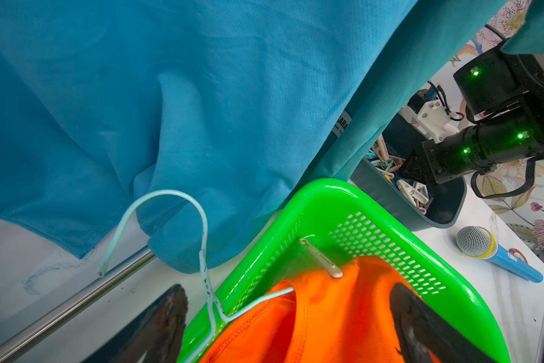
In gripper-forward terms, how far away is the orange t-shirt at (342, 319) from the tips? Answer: Roughly 71 mm.
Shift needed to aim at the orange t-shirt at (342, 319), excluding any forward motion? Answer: You'd go 56 mm to the right and 134 mm down.
